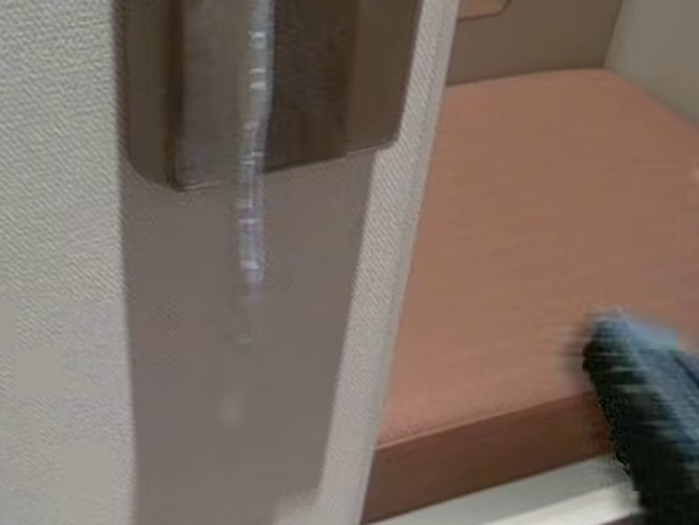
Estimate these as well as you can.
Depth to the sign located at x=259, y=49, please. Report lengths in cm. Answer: 23.8
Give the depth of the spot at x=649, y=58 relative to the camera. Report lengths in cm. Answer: 111.8
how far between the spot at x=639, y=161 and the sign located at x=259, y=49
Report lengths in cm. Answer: 79.9
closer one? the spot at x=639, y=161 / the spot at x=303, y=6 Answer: spot at x=303, y=6
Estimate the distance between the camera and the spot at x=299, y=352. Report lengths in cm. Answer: 34.5
